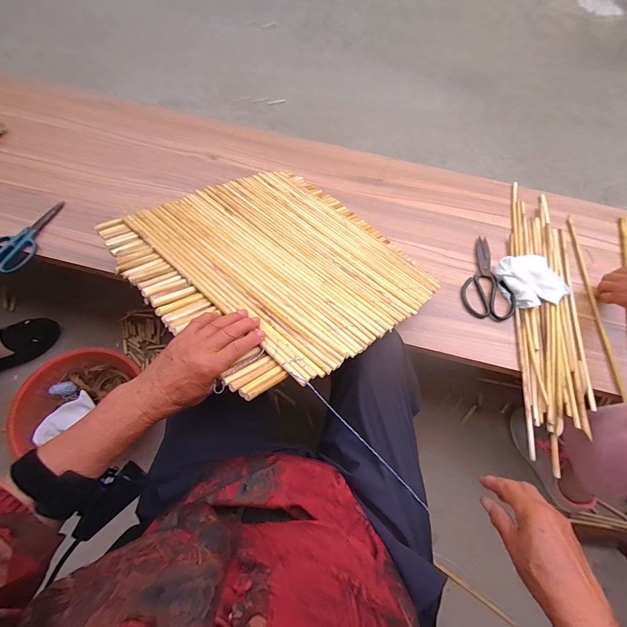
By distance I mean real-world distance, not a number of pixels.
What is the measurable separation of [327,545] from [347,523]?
8.2 centimetres

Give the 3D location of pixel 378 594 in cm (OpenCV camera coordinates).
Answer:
(5.0, 21.5, 23.2)

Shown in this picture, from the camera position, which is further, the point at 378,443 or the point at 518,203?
the point at 518,203

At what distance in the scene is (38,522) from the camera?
0.256m

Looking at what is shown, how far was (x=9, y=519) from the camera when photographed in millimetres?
244

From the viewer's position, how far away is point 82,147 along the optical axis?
2.051 ft

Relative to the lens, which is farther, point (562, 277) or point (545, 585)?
point (562, 277)

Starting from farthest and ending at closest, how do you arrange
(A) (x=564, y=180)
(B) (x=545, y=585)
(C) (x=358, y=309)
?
1. (A) (x=564, y=180)
2. (C) (x=358, y=309)
3. (B) (x=545, y=585)

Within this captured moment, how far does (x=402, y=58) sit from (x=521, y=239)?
111.8 cm

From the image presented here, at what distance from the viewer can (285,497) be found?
320mm

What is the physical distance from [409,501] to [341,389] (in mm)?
163

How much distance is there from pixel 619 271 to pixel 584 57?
1552 mm

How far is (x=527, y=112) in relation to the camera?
128.9cm

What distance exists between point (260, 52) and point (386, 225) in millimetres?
1133

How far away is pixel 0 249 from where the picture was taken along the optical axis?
57.8 cm

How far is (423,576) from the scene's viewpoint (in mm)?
334

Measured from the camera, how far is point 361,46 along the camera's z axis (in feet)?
4.273

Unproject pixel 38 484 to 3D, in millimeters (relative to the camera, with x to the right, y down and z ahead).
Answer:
(-237, 147, 262)

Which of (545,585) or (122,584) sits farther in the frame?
(545,585)

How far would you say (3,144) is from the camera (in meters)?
0.743

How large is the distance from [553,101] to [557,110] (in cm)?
5.7

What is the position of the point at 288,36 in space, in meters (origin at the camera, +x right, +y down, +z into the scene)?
(-0.105, -1.180, 1.298)

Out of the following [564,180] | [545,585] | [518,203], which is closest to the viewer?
[545,585]
